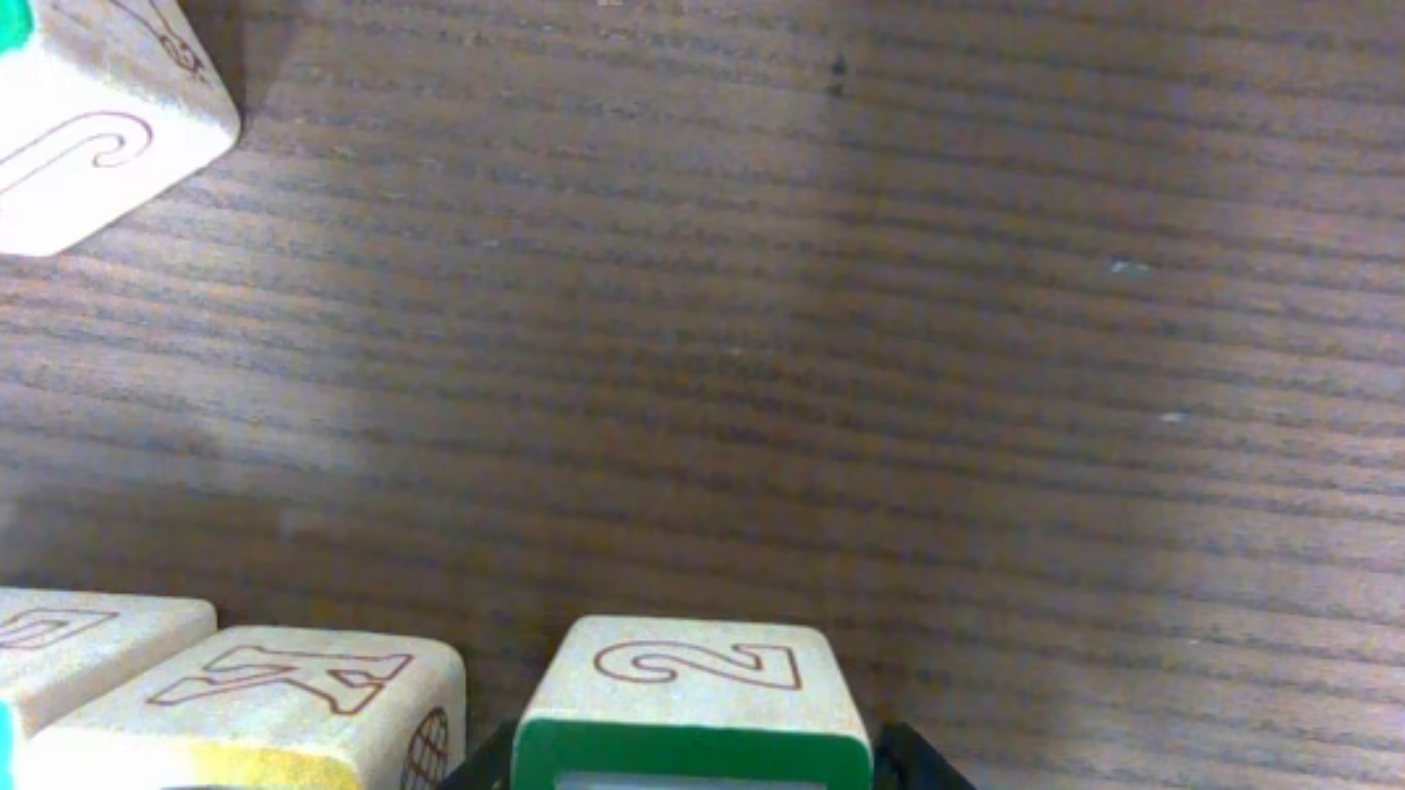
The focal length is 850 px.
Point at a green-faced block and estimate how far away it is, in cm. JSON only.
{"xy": [692, 746], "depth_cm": 7.1}
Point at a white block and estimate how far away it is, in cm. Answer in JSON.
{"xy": [40, 105], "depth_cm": 7.2}
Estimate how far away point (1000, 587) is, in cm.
9.9
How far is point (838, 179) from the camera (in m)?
0.094
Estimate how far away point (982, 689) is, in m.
0.101
